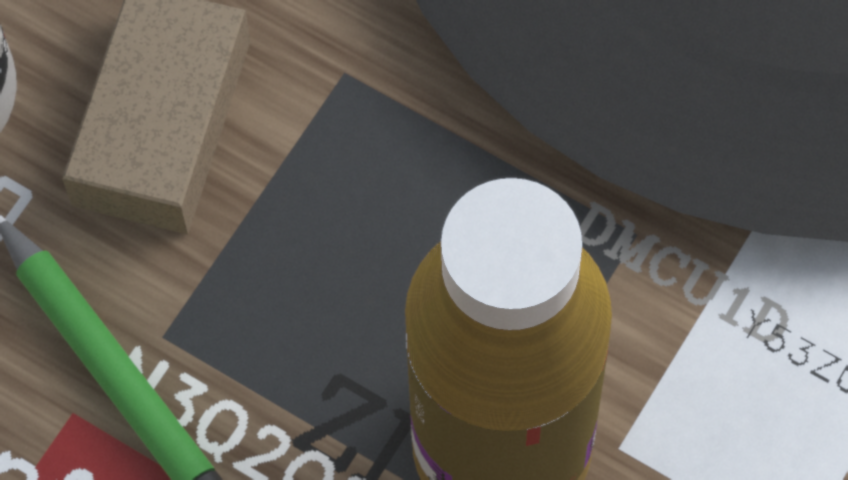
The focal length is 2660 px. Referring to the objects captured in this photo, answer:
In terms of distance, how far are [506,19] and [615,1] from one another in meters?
0.033

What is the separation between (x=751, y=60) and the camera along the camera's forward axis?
73.5 cm

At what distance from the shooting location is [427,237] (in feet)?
2.366

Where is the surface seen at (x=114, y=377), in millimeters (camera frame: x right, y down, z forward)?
(-81, 36, 696)

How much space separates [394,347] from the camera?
70.9cm

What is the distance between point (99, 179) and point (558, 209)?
17.8cm

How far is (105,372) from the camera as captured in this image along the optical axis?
2.288 feet

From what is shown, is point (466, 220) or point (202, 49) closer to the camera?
point (466, 220)

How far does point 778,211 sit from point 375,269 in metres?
0.109

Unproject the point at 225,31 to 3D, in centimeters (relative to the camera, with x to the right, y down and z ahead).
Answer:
(-5.4, -5.7, 72.2)

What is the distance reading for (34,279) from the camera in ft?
2.321

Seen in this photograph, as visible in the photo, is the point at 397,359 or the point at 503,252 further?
the point at 397,359

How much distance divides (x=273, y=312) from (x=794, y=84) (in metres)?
0.156

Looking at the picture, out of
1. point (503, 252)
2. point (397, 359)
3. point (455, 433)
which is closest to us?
point (503, 252)

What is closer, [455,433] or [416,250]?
[455,433]

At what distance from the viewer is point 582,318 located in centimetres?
59.0

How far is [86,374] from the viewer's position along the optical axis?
70.8 cm

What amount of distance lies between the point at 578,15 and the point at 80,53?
0.457 ft

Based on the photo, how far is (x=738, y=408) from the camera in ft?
2.302

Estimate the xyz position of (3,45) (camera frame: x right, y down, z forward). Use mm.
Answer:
(-114, -53, 719)

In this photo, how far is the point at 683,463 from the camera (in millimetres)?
696

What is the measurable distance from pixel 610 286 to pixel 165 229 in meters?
0.122

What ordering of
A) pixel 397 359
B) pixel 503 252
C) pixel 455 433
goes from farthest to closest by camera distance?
pixel 397 359 → pixel 455 433 → pixel 503 252
